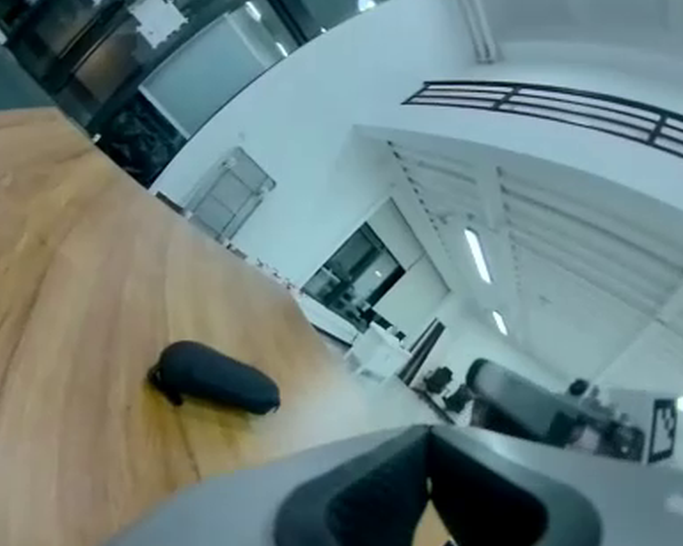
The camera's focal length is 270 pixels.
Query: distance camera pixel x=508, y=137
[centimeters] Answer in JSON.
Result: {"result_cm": 157.0}
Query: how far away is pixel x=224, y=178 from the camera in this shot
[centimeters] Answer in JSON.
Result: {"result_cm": 285.0}
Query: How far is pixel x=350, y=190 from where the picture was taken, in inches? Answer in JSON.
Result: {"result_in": 140.4}
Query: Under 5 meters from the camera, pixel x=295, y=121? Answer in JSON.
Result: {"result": true}
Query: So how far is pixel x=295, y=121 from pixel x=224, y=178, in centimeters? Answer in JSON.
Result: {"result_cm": 97.7}
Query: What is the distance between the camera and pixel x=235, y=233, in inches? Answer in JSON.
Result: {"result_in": 122.2}
